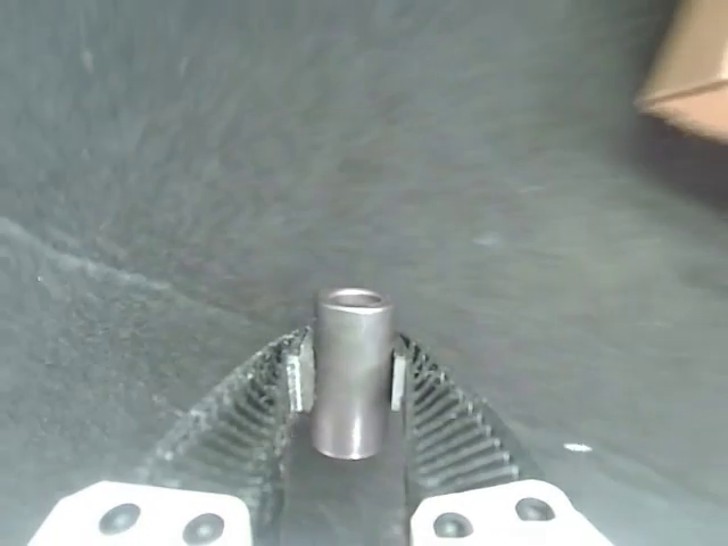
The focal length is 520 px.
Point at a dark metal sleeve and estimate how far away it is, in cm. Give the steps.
Position in the image: (354, 341)
Endpoints: (352, 459), (354, 288)
Size in pixels = √((354 − 352)² + (459 − 288)²) = 171 px
Physical size ≈ 4.1 cm
Depth = focal length × physical size / size in pixels = 520 × 4.1 / 171 = 12.5 cm
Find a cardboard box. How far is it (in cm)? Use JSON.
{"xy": [688, 73], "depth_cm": 13.2}
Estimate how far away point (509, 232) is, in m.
0.157
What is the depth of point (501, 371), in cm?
16.6
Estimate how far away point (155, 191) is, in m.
0.161
